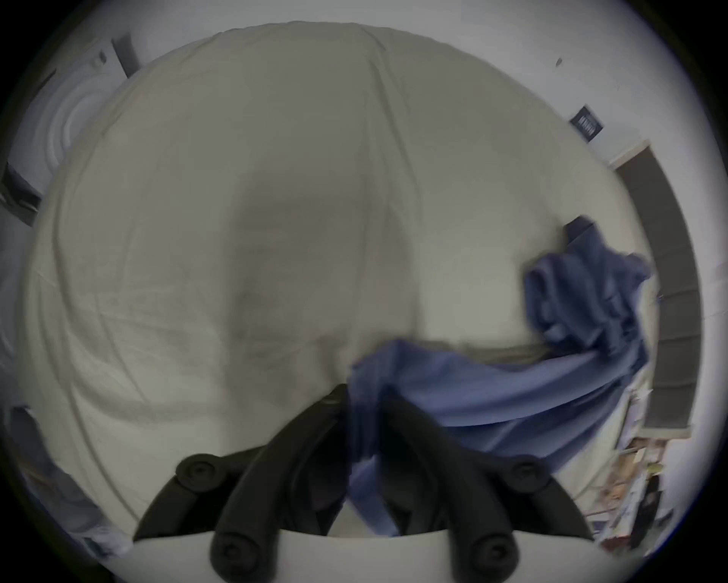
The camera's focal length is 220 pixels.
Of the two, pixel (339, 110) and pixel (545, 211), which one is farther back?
Pixel (545, 211)
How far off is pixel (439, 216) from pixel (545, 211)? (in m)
0.146 metres
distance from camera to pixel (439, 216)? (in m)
0.143 metres
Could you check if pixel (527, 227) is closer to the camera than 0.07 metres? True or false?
False
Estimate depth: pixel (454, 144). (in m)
0.154 metres
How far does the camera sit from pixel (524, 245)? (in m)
0.152 metres
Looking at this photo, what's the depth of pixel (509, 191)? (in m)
0.158 metres
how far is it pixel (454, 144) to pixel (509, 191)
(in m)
0.066 metres
